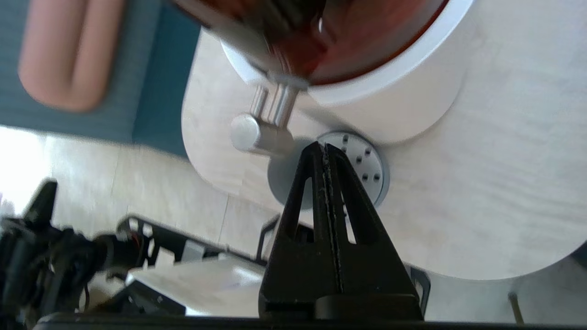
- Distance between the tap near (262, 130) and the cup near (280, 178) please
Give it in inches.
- That's roughly 5.2 inches.
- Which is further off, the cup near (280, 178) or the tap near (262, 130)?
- The cup is farther.
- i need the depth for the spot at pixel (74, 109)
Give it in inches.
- Approximately 37.3 inches.
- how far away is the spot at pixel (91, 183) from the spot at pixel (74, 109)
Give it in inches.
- roughly 53.8 inches
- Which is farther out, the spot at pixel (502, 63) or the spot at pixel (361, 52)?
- I'd go with the spot at pixel (502, 63).
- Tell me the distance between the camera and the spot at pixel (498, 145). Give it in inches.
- The spot at pixel (498, 145) sits about 13.7 inches away.
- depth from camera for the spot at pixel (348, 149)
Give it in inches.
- The depth is 15.1 inches.
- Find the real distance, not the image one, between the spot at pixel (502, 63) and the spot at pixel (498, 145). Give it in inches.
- 3.9 inches
